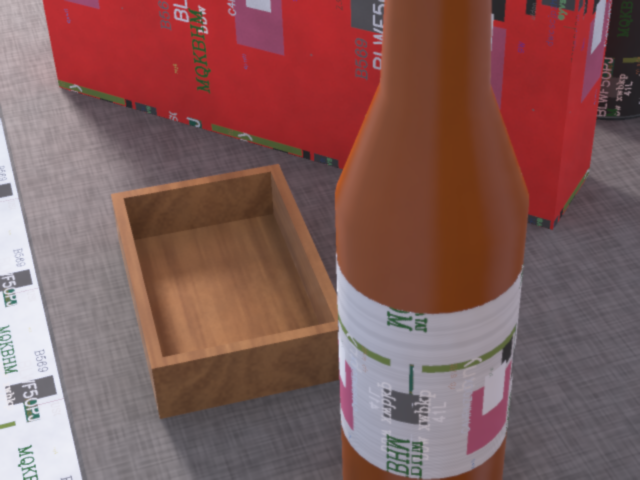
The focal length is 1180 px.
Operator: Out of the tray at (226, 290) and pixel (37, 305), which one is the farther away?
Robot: pixel (37, 305)
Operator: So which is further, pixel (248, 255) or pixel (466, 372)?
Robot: pixel (248, 255)
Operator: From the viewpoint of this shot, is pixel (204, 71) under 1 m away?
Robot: yes
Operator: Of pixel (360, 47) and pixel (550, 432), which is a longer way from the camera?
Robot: pixel (360, 47)
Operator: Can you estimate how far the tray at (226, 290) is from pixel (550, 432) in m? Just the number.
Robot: 0.161
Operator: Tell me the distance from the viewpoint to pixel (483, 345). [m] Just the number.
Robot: 0.370
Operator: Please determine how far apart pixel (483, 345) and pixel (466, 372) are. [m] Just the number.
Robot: 0.011
